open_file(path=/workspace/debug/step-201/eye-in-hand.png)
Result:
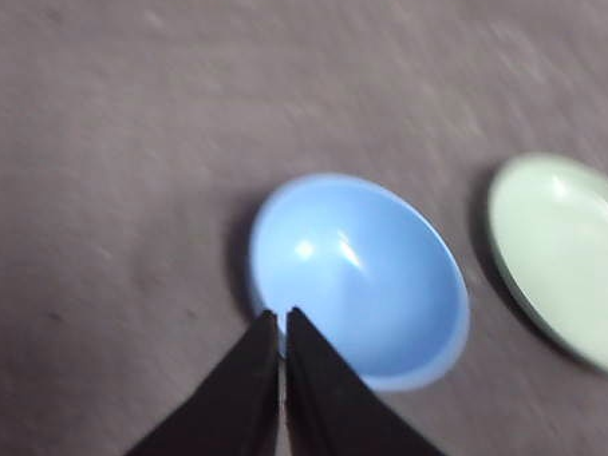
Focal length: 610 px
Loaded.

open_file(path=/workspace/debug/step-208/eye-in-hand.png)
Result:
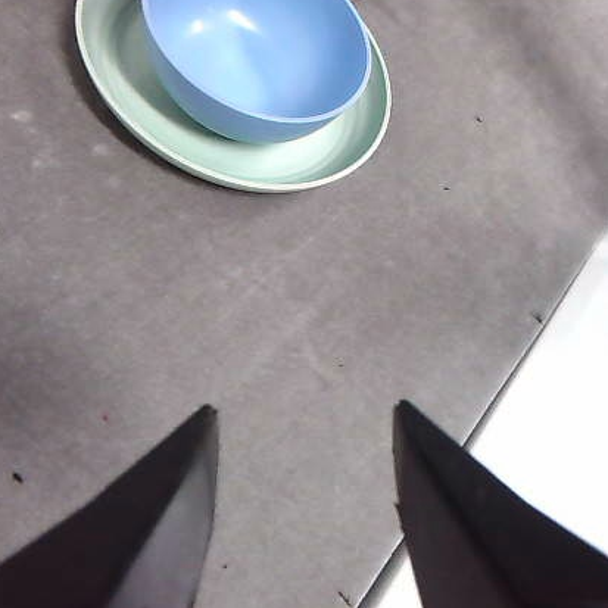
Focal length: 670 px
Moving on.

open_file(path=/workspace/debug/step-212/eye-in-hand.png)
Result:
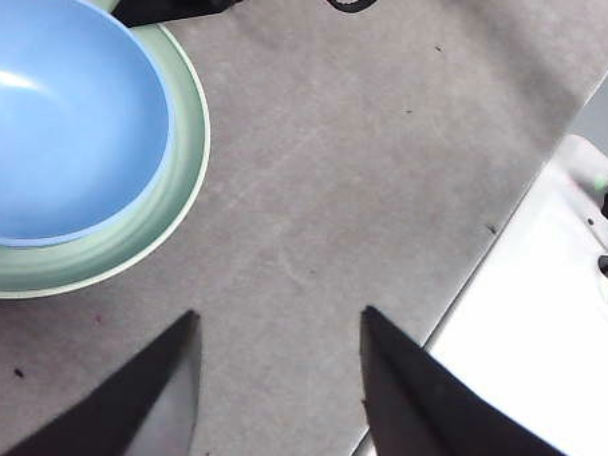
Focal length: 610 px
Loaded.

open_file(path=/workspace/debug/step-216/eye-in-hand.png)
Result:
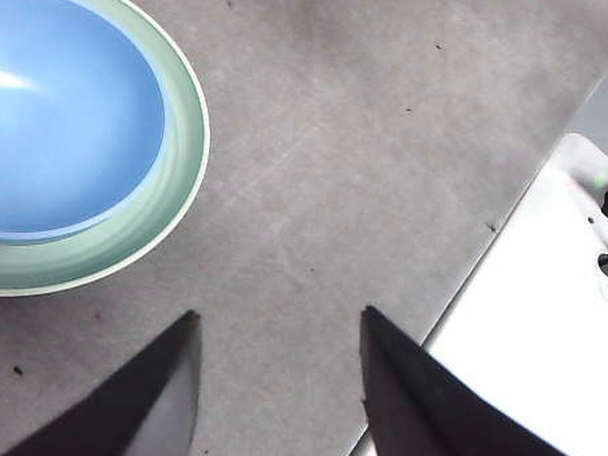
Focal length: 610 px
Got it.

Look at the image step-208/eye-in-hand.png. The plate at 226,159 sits forty centimetres from the camera.
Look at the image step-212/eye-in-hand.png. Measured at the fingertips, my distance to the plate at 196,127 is twenty-four centimetres.
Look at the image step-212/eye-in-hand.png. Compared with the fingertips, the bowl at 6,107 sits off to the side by fifteen centimetres to the left.
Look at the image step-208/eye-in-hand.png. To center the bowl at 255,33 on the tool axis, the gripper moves four centimetres to the left and six centimetres up.
